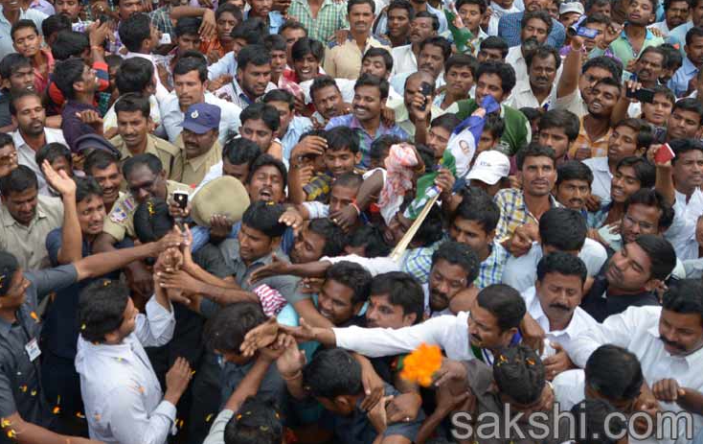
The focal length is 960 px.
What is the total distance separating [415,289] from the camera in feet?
15.1

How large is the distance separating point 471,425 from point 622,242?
216 cm

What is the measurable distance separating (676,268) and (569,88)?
2.82 metres

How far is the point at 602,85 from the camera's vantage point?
747 centimetres

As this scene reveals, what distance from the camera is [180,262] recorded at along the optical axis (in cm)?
491

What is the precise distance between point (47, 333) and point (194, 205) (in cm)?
109

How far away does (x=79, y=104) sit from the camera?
21.9 feet

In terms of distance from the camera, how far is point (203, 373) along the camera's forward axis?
500 cm

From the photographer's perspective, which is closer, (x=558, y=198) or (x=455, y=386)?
(x=455, y=386)

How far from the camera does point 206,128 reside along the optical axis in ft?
20.8

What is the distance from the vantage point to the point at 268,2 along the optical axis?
30.2 feet

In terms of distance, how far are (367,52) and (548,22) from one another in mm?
2109

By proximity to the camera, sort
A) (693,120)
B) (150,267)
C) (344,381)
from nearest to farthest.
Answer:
(344,381)
(150,267)
(693,120)

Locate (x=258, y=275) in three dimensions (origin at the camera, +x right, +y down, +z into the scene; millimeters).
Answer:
(-482, 277, 4914)

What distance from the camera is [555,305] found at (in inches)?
188

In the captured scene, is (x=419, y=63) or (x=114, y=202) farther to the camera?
(x=419, y=63)

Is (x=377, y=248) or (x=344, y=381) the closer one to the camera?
(x=344, y=381)

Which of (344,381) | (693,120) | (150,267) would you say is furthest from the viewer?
(693,120)

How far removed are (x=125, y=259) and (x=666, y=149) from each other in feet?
11.1

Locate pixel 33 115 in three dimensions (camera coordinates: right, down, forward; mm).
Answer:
(-2134, -713, 6330)

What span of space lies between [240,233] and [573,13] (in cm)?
642

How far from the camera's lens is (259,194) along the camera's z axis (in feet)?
18.5

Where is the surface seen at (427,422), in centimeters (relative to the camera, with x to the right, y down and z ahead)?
(34, 88, 423)
